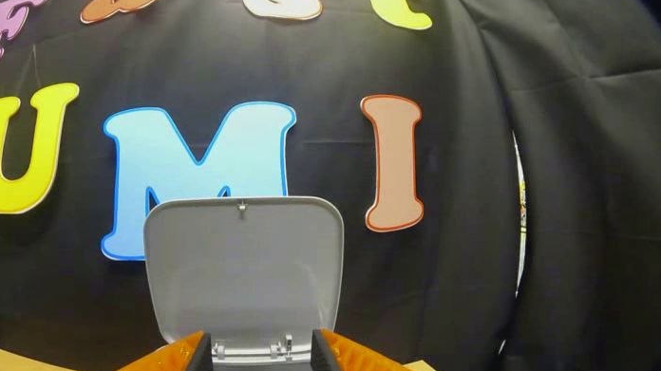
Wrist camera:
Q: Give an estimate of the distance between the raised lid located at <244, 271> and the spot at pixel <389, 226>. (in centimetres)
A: roughly 38.4 cm
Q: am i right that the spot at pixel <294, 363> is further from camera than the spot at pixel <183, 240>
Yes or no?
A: yes
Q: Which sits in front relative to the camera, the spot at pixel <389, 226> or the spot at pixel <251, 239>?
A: The nearer one is the spot at pixel <251, 239>.
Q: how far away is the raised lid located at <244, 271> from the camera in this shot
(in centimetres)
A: About 26.4 cm.
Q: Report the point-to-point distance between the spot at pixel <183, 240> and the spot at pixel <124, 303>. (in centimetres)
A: Close to 34.6 cm.
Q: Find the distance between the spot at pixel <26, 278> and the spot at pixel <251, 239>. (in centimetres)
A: It's about 54.2 cm.
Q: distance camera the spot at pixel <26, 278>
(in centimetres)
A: Approximately 33.6 cm.
